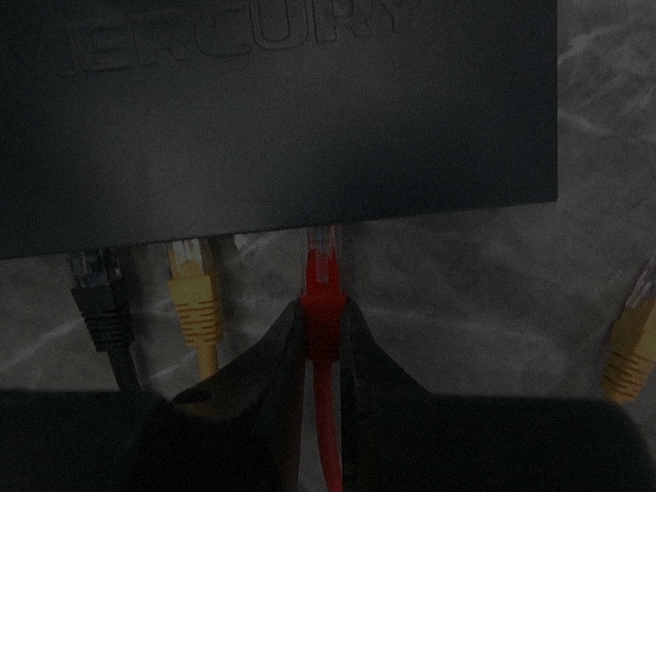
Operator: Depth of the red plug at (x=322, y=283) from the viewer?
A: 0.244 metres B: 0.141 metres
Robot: B
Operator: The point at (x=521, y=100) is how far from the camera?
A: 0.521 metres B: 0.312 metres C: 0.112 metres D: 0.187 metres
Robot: C
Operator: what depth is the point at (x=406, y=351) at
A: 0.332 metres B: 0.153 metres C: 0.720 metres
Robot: B
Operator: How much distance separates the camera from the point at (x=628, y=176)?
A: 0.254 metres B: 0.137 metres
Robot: B
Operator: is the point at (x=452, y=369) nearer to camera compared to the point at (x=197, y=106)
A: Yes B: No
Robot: B
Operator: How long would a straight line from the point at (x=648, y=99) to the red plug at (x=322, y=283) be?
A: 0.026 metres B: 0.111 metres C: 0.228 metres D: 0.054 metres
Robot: B
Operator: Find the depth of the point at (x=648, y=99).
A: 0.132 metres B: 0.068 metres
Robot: A
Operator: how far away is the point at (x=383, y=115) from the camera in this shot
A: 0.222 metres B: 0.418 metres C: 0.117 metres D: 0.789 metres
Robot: C
